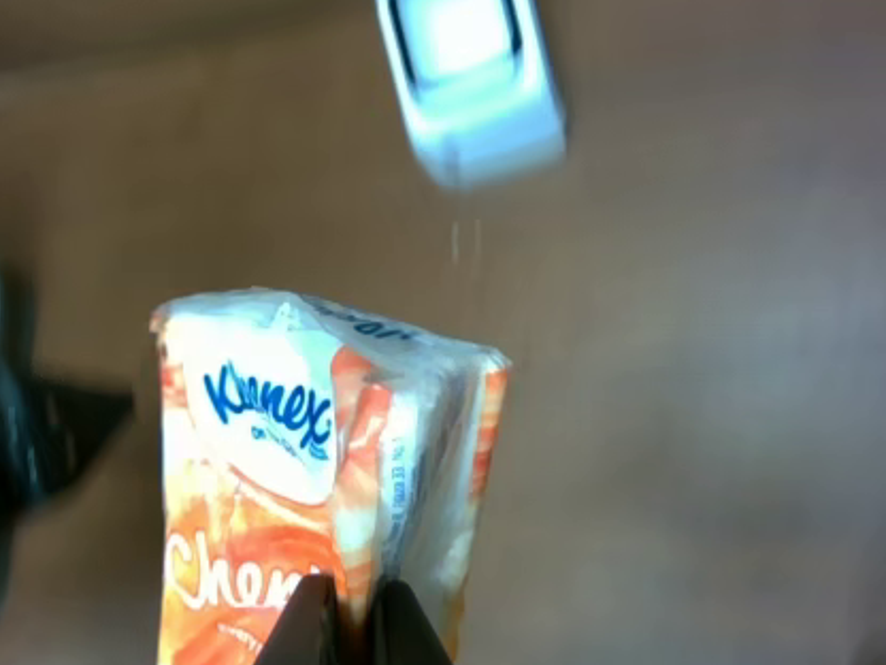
[request] Give the vertical distance between the gripper's pointing direction and the small orange-and-white Kleenex tissue pack at <324, 493> in the hand-mounted camera view. Measure in cm. Positive means down.
[reply] -1.8
[request] How far is the small orange-and-white Kleenex tissue pack at <324, 493> displaced sideways from the gripper fingers in cm? Use signs: + is left.
[reply] 0.5
[request] What is the distance between the camera and the small orange-and-white Kleenex tissue pack at <324, 493> in cm?
[reply] 9.0
